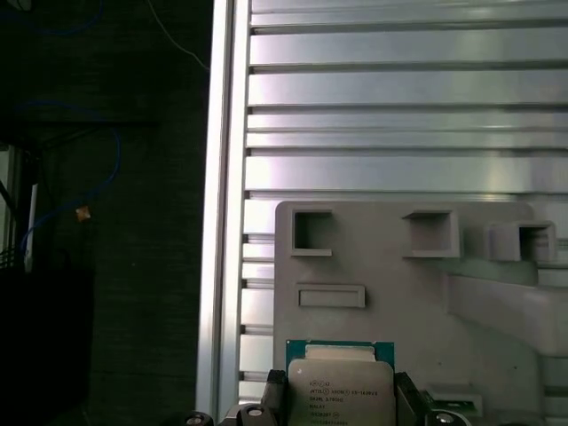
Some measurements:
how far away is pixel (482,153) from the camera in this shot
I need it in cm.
30.5
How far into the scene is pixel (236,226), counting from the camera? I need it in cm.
31.7
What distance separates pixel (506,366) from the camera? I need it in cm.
28.1
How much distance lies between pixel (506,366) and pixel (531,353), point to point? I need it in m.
0.023
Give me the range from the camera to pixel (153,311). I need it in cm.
114.5
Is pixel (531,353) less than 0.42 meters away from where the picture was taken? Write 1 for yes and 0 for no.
1
